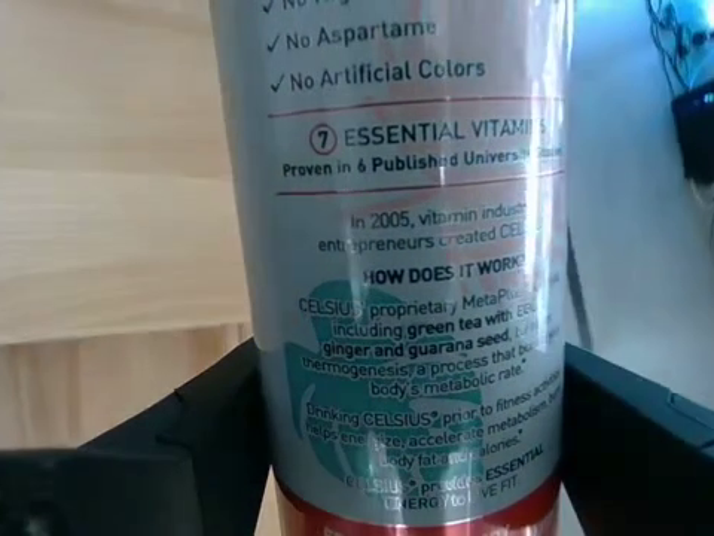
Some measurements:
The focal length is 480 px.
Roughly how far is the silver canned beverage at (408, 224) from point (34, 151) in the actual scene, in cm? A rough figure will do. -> About 27 cm.
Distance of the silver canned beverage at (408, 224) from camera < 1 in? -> No.
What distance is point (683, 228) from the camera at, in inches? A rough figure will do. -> About 95 in.
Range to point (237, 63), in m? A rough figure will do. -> About 0.07 m.
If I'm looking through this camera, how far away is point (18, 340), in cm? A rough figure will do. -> About 24 cm.
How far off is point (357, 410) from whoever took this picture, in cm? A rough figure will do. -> About 7 cm.
